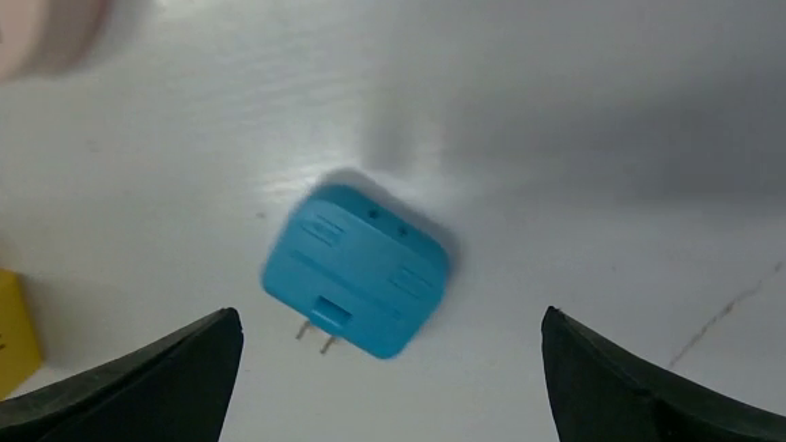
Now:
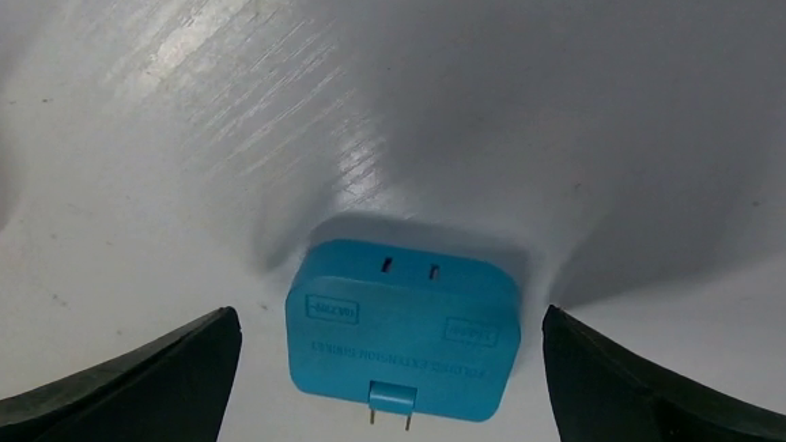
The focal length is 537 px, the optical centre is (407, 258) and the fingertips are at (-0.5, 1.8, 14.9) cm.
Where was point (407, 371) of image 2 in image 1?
[350, 298]
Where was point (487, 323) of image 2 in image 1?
[424, 280]
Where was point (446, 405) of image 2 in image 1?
[364, 337]
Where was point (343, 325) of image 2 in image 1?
[323, 244]
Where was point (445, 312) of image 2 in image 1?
[400, 261]
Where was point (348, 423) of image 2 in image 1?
[281, 331]
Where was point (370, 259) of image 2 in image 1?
[363, 206]
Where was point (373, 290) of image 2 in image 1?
[359, 226]
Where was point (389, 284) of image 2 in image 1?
[373, 227]
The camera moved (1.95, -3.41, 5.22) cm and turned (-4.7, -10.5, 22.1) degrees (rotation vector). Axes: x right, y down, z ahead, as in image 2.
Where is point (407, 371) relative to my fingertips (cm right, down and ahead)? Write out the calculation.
Match in image 1: (350, 298)
Lens distortion: small
With the camera's turn undone = (350, 298) rotated by (4.7, 10.5, -22.1) degrees = (457, 254)
Parallax in y = 254 - 371 = -117 px
Pixels from centre = 254 - 258 = -4 px
Depth = (focal length * move down - pixels from centre * move ahead) / parallax = (537 * (-3.41) - (-4) * 5.22) / (-117) = (-1831.17 - (-20.88)) / (-117) = -1810.29 / (-117) = 15.5 cm
Right of the camera = (x - centre x) * depth / focal length = (407 - 407) * 15.5 / 537 = 0.0 cm
Down from the camera = (y - centre y) * depth / focal length = (371 - 258) * 15.5 / 537 = 3.3 cm
From the fingertips = (right, down, depth) - fingertips = (0.0, 3.3, 15.5) - (-0.5, 1.8, 14.9) = (0.5, 1.5, 0.6) cm
Would closing now pinch that exact spot? maybe
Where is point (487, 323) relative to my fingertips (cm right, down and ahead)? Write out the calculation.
Match in image 1: (424, 280)
Lens distortion: small
With the camera's turn undone = (424, 280) rotated by (4.7, 10.5, -22.1) degrees = (521, 210)
Parallax in y = 210 - 323 = -113 px
Pixels from centre = 210 - 258 = -48 px
Depth = (focal length * move down - pixels from centre * move ahead) / parallax = (537 * (-3.41) - (-48) * 5.22) / (-113) = (-1831.17 - (-250.56)) / (-113) = -1580.61 / (-113) = 14.0 cm
Right of the camera = (x - centre x) * depth / focal length = (487 - 407) * 14.0 / 537 = 2.1 cm
Down from the camera = (y - centre y) * depth / focal length = (323 - 258) * 14.0 / 537 = 1.7 cm
From the fingertips = (right, down, depth) - fingertips = (2.1, 1.7, 14.0) - (-0.5, 1.8, 14.9) = (2.6, -0.1, -0.9) cm
Would closing now pinch that exact spot? maybe
